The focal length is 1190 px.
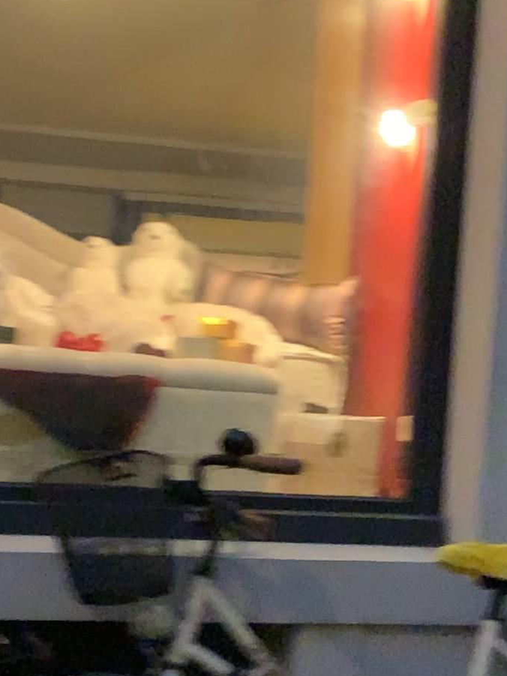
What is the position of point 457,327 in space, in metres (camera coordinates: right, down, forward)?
(0.48, -0.02, 2.85)

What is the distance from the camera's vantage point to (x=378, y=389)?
9.93 feet

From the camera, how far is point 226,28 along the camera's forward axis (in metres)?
2.90

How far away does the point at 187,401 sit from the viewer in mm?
2913

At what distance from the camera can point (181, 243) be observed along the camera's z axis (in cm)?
286

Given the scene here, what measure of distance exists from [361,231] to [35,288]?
84cm

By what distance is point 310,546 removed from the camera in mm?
2649

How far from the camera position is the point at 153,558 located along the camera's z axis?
234cm

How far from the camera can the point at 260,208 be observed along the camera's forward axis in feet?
9.55

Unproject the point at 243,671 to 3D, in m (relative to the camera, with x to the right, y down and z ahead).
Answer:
(-0.02, 0.67, 2.35)

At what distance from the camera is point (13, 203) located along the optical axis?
2.73 m

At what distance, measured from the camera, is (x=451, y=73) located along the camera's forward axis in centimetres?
296

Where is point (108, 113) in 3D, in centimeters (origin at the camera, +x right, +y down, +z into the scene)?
(-34, -52, 280)
